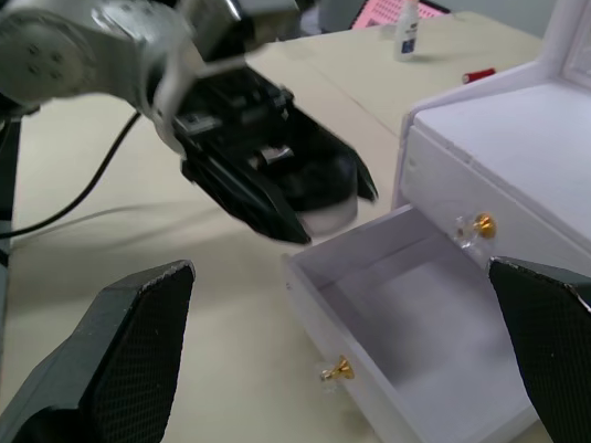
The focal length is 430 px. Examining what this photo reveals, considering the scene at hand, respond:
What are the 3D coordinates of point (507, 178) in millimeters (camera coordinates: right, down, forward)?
(109, -22, 222)

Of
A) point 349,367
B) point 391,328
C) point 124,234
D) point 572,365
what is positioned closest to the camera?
point 572,365

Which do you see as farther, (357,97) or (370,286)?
(357,97)

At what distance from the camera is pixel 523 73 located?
0.30 metres

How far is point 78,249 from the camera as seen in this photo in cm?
36.5

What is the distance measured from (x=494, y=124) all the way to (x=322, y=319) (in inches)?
6.22

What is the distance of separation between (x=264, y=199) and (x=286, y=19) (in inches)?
3.18

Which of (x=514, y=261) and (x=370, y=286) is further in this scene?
(x=370, y=286)

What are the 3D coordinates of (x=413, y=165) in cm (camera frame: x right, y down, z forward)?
(7.7, -3.7, 28.5)

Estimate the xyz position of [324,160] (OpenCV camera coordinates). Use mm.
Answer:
(16, -33, 237)

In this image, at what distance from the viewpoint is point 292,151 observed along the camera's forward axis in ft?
0.81

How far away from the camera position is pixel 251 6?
0.603 ft

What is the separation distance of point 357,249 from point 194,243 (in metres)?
0.14

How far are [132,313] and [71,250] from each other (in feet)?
1.10

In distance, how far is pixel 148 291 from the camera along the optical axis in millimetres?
77

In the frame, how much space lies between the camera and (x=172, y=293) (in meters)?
0.09

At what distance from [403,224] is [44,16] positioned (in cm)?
25.3

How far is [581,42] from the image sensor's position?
0.30 metres

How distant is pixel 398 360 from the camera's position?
0.907 ft

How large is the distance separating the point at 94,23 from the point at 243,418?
24.4 centimetres

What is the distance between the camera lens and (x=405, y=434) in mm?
204

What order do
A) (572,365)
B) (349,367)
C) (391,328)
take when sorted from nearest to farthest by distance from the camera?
(572,365) < (349,367) < (391,328)

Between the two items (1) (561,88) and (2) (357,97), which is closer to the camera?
(1) (561,88)
